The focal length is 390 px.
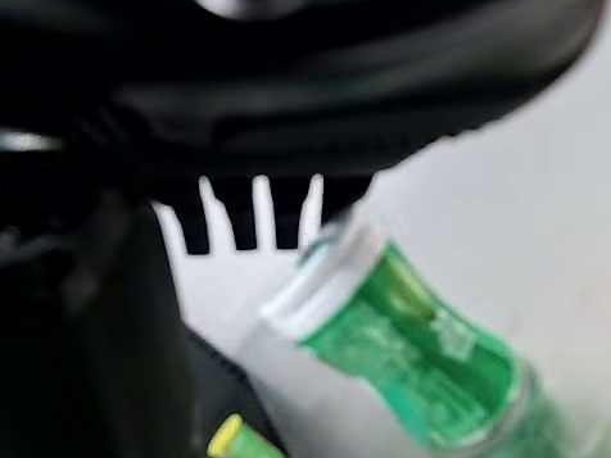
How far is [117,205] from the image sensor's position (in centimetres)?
6.4

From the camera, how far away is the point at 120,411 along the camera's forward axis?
64 millimetres

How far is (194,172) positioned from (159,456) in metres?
0.056

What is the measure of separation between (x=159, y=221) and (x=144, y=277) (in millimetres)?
12

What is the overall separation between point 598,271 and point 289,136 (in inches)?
6.91

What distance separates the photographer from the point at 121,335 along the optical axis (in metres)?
0.063

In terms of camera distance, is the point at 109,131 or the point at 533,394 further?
the point at 533,394

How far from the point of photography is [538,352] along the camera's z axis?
6.77 inches

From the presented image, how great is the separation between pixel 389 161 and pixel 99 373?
2.42 inches

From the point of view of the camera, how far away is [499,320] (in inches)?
7.92

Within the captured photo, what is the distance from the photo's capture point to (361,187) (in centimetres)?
11.3

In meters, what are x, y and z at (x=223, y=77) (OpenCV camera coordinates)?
(-0.011, -0.020, 0.052)

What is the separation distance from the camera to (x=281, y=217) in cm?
11.1

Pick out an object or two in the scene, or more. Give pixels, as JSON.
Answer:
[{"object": "bottle", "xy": [429, 357]}]

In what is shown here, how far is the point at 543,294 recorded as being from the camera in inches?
7.47

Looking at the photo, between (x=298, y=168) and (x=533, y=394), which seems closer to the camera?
(x=298, y=168)

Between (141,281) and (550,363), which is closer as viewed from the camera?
(141,281)

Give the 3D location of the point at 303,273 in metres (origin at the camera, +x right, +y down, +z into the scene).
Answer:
(-0.001, 0.018, 0.153)
